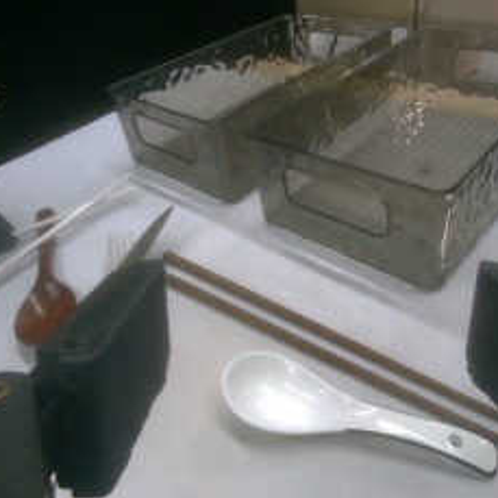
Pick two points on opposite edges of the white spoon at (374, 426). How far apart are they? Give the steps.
Real span ≈ 13.3 cm
Edges: (225, 377), (496, 467)
Span in pixels = √((496 − 225)² + (467 − 377)²) = 286 px
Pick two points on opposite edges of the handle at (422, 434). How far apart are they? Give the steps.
Real span ≈ 6.3 cm
Edges: (360, 414), (496, 458)
Span in pixels = √((496 − 360)² + (458 − 414)²) = 143 px
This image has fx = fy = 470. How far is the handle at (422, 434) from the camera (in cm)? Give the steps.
Distance from the camera = focal length × real span / span in pixels = 470 × 6.3 / 143 = 20.7 cm
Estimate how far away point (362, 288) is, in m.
0.311
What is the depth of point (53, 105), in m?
1.254
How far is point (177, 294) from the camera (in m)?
0.330
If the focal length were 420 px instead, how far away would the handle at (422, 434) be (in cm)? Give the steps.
Distance from the camera = focal length × real span / span in pixels = 420 × 6.3 / 143 = 18.5 cm
